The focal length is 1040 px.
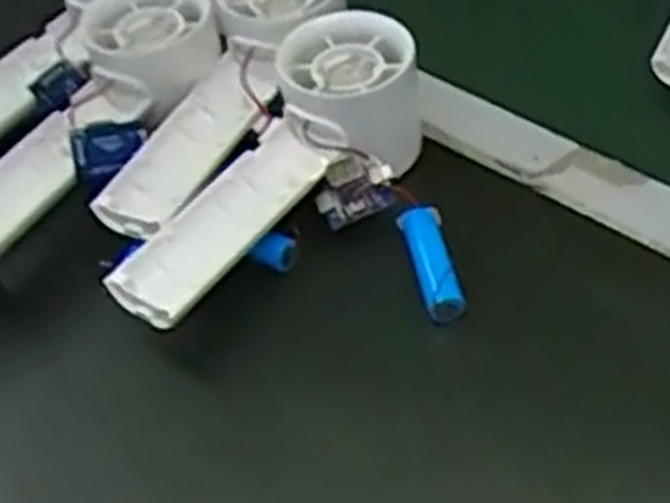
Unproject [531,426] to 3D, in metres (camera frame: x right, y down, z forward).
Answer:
(0.075, 0.067, 0.398)

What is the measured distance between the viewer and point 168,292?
1.311 feet

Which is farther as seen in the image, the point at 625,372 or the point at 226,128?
the point at 226,128

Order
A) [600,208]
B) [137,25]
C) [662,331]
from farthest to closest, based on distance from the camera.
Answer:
[137,25], [600,208], [662,331]

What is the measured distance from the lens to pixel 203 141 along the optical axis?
0.449 metres

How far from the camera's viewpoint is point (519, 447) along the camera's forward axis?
399mm

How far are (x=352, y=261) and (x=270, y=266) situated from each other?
3.2cm

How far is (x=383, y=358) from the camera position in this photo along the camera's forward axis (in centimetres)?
40.6

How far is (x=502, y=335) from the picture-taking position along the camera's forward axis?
1.316ft

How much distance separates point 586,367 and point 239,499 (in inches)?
5.53

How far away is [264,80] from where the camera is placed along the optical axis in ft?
1.541

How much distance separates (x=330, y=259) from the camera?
42.5cm

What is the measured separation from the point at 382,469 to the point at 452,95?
187 millimetres

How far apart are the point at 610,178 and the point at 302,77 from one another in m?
0.140

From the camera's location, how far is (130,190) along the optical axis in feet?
1.441

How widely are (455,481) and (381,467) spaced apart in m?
0.029

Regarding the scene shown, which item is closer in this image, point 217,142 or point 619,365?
point 619,365

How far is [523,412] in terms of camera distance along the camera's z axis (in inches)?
15.69

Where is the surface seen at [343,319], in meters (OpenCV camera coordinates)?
(0.004, 0.026, 0.412)

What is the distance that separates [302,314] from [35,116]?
0.515ft

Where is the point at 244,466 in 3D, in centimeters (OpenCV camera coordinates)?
(-3.3, 8.1, 40.5)

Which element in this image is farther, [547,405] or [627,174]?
[627,174]

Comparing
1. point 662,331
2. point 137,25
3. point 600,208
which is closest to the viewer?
point 662,331
